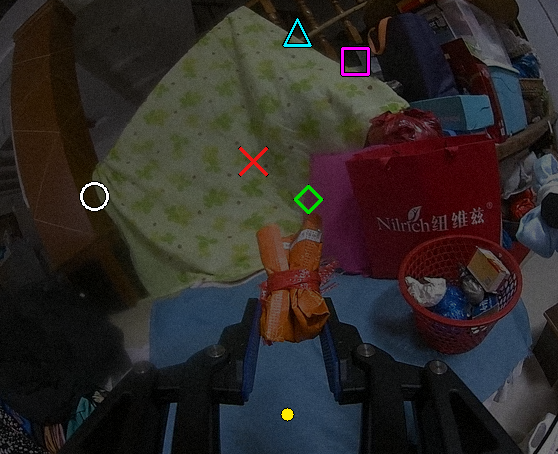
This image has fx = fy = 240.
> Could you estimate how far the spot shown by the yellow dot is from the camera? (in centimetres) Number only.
34
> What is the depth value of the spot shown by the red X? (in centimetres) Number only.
115
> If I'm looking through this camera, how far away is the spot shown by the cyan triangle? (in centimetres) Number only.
230
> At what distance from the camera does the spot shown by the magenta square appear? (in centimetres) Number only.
125
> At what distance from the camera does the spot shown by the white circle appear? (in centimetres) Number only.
97
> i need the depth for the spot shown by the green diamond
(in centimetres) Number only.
84
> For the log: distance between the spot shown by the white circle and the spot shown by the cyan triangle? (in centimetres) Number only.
286
